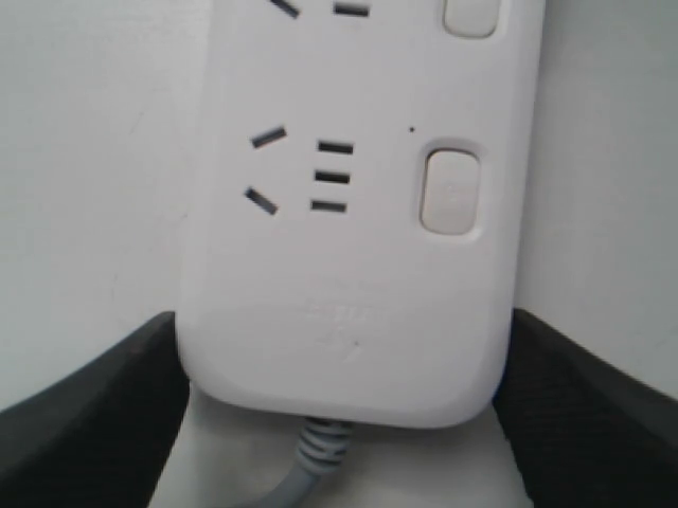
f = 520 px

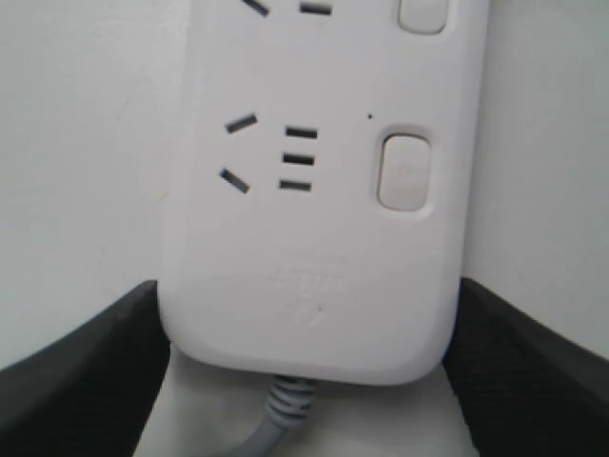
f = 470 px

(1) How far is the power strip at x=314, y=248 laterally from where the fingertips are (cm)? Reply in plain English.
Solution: The left-right offset of the power strip at x=314, y=248 with respect to the end effector is 0.1 cm to the right.
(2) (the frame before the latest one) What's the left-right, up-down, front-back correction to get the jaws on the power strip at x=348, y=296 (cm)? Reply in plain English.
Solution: Getting the fingertips onto the power strip at x=348, y=296 requires moving 0.1 cm to the right, 2.3 cm up and 0.8 cm back.
